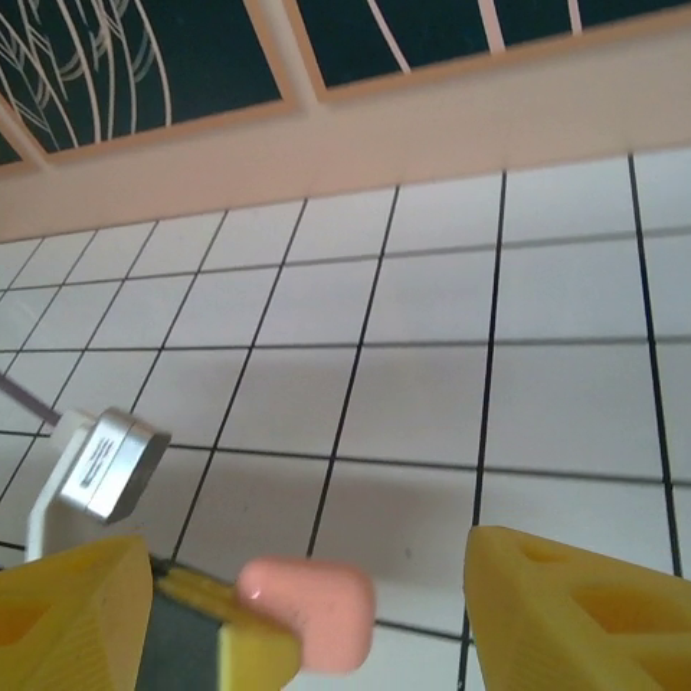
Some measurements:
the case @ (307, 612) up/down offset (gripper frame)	down by 0.12 meters
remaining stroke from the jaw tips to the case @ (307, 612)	0.09 meters
